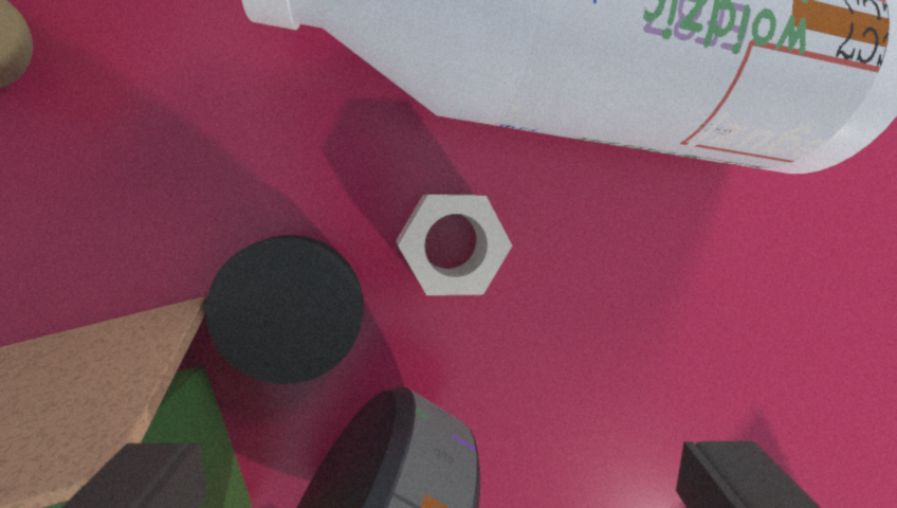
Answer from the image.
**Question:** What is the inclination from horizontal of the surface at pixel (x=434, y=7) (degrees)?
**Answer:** 35

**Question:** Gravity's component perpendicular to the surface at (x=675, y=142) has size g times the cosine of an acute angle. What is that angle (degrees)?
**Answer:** 73

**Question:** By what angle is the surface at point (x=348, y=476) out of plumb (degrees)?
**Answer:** 0

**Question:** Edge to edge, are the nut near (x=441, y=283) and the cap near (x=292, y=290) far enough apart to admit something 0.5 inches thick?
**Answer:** yep

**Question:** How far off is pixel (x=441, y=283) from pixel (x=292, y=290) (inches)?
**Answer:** 2.3

